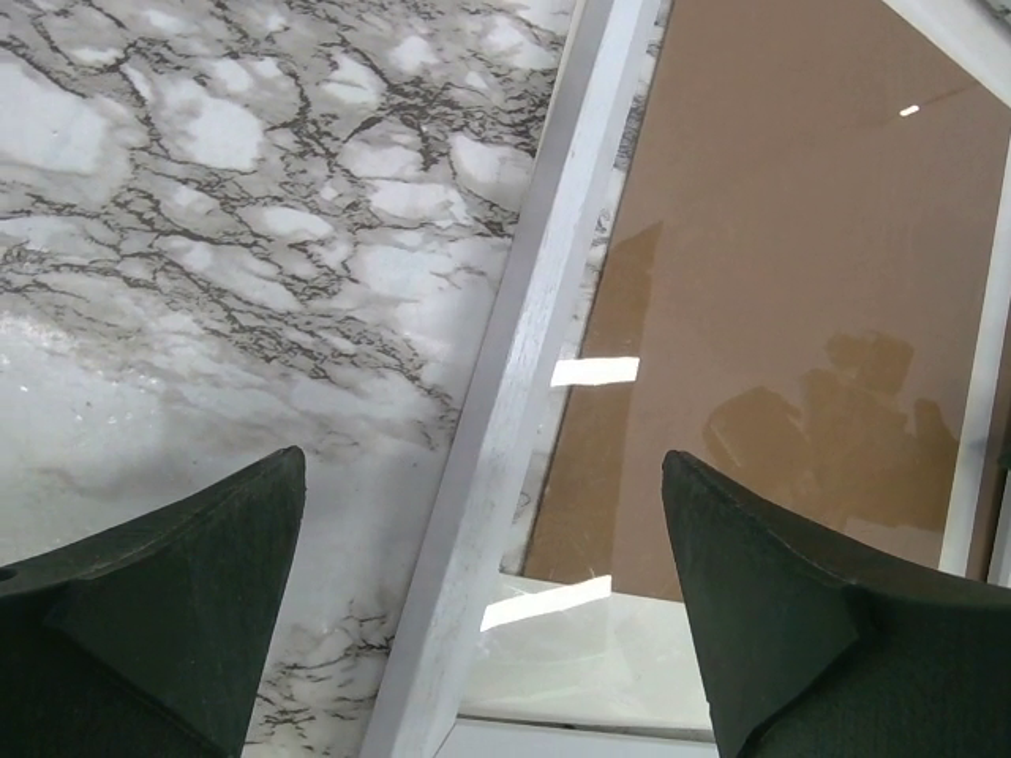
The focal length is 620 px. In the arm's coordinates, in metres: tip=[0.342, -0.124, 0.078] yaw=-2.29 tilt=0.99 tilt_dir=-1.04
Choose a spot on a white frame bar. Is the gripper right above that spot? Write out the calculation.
White frame bar: pixel (503, 406)
Spot straight below the gripper: (407, 451)
Error right in the image: about 0.027 m
Error up in the image: about 0.014 m
Image right, in the arm's axes = (cos(yaw), sin(yaw)) = (cos(-2.29), sin(-2.29)) = (-0.659, -0.752)
Image up, in the arm's axes = (-sin(yaw), cos(yaw)) = (0.752, -0.659)
Move = error right * image right + error up * image up = 0.027 * (-0.659, -0.752) + 0.014 * (0.752, -0.659) = (-0.007, -0.030) m
Target = tip + move = (0.342, -0.124) + (-0.007, -0.030) = (0.335, -0.154) m
Distance to move = sqrt((-0.007)^2 + (-0.030)^2) = 0.031 m
Lined up (within 0.02 m)? 0.031 >= 0.02, so no
